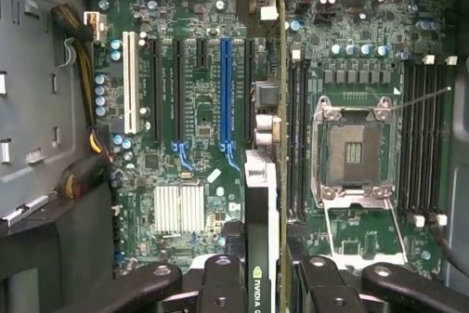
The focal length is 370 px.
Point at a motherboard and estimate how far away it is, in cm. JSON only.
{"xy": [188, 88], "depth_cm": 32.3}
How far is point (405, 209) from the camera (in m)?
0.331
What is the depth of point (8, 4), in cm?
20.8
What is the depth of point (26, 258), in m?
0.202
